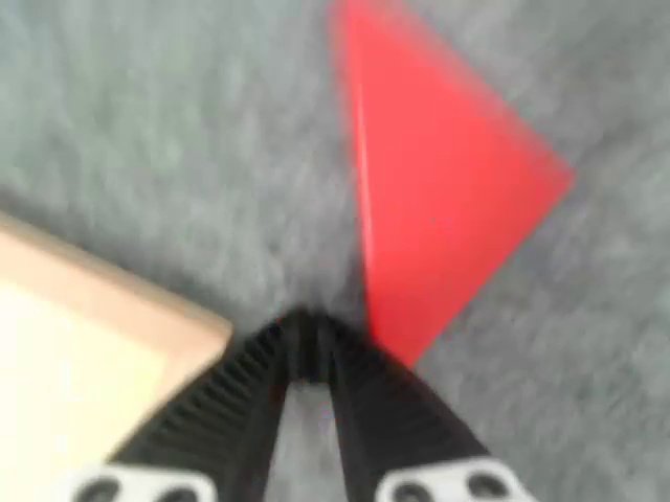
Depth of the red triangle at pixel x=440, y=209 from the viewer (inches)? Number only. 4.5
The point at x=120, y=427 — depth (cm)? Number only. 11.7
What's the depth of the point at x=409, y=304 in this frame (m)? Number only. 0.117
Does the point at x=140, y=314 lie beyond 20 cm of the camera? Nope.
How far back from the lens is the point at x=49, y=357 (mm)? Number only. 111
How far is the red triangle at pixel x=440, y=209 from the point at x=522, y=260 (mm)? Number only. 28
